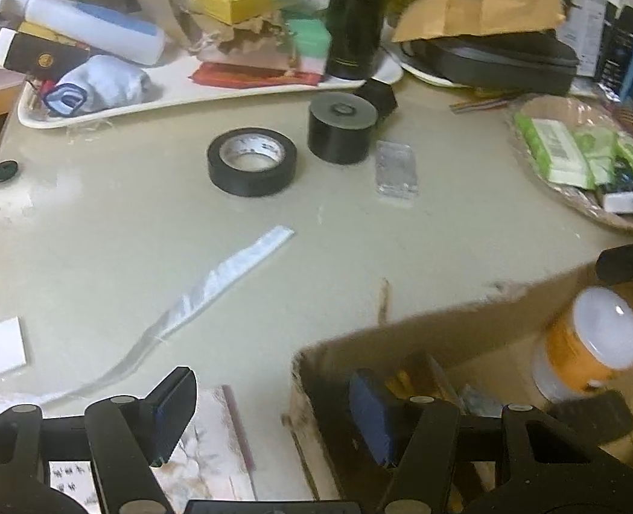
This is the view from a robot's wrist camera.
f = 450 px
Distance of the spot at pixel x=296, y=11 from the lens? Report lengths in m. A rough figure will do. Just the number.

0.44

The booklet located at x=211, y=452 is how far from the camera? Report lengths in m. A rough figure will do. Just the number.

0.21

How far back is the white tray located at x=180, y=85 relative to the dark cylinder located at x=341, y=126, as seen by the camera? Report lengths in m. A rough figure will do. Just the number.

0.08

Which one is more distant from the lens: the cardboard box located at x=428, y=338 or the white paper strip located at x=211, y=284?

white paper strip

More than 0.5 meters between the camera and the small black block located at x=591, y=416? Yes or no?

no

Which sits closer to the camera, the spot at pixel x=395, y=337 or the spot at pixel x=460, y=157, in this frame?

spot at pixel x=395, y=337

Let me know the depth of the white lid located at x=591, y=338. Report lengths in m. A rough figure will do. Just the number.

0.21

